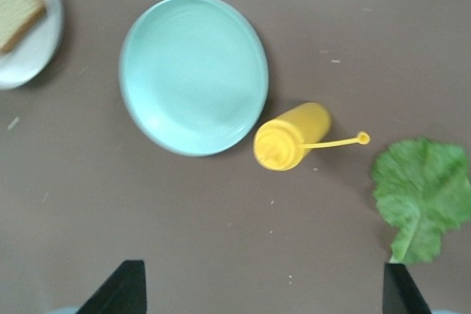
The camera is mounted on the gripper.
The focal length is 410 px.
Left or right: where is the leaf at x=424, y=193 relative to the jaws? Answer: Right.
Tell me how the hand must move, in its own frame, to be at the plate at x=193, y=62. Answer: 11.8 centimeters to the left, 9.8 centimeters up, 37.6 centimeters forward.
How much farther forward along the gripper's pointing direction is the leaf at x=424, y=193 than the fingertips? Answer: ~30.6 centimeters.
